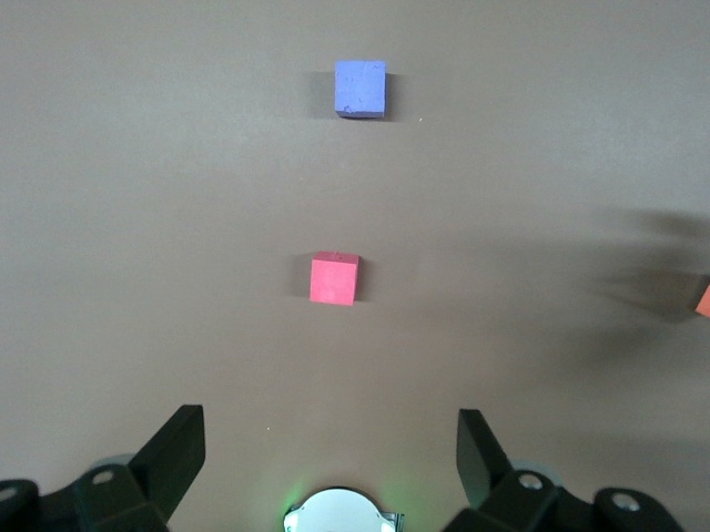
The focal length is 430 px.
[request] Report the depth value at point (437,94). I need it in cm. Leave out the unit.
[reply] 57.4
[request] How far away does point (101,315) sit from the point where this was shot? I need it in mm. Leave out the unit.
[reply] 668
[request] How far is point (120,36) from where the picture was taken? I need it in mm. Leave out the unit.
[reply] 575
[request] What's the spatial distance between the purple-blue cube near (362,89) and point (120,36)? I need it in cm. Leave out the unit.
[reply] 34.3
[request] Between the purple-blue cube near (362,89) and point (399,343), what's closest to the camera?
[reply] purple-blue cube near (362,89)
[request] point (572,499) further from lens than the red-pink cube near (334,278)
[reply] no
